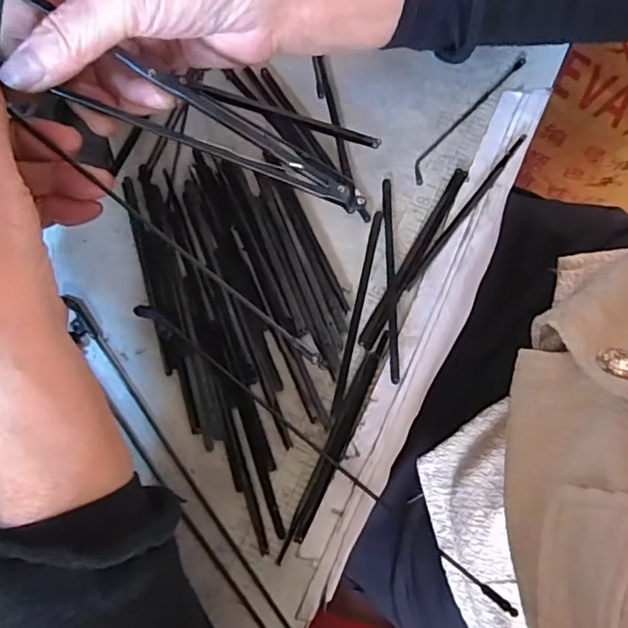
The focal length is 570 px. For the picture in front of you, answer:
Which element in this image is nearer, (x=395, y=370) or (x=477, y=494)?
(x=395, y=370)

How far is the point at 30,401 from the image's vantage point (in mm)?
169

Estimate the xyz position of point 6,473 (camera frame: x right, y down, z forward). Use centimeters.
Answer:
(-9.2, 4.8, 16.9)

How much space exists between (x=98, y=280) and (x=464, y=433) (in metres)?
0.23

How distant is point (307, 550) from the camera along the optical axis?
245 millimetres

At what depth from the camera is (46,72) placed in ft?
0.69

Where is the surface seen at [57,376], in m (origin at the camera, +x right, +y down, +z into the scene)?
(-0.080, 0.020, 0.176)

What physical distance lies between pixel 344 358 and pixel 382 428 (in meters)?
0.04

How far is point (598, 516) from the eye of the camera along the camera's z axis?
20.5 cm

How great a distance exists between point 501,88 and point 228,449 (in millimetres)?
224

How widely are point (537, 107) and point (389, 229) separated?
0.10 metres

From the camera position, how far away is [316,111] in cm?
29.2

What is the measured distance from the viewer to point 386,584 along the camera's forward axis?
399 mm

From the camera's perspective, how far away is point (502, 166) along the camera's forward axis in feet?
0.91

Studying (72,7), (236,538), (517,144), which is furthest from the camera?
(517,144)

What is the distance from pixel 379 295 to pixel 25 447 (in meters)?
0.16

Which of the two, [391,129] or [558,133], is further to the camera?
[558,133]

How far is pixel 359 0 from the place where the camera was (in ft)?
0.74

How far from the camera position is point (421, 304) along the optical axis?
0.26 meters

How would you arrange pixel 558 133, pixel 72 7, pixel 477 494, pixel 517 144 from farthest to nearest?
pixel 558 133 → pixel 477 494 → pixel 517 144 → pixel 72 7

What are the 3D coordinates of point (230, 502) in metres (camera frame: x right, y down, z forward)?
(-0.037, 0.083, 0.250)

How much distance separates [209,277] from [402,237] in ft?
0.31
